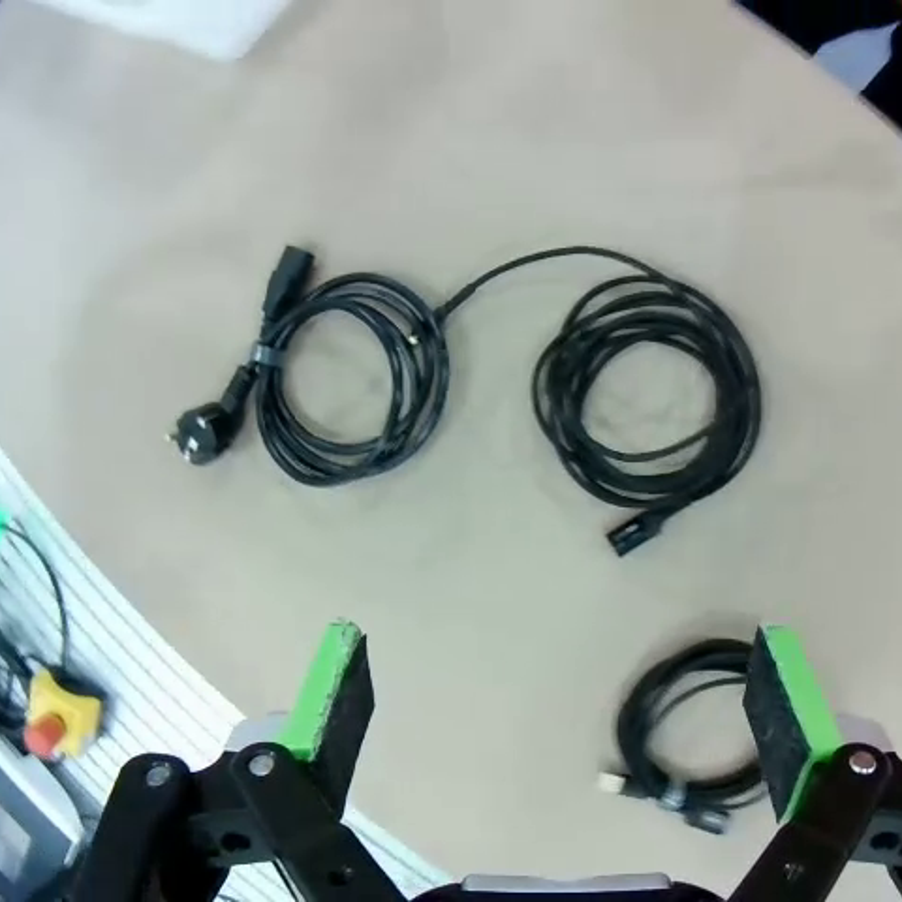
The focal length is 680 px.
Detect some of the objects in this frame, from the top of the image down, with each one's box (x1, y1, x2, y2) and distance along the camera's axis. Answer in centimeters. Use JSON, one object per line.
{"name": "coiled black cable", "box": [436, 246, 761, 556], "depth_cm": 39.7}
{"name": "coiled black cable", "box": [256, 272, 449, 487], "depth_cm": 40.0}
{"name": "coiled black cable", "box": [605, 639, 765, 832], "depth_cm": 40.6}
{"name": "yellow emergency stop button", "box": [24, 669, 101, 759], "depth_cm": 56.2}

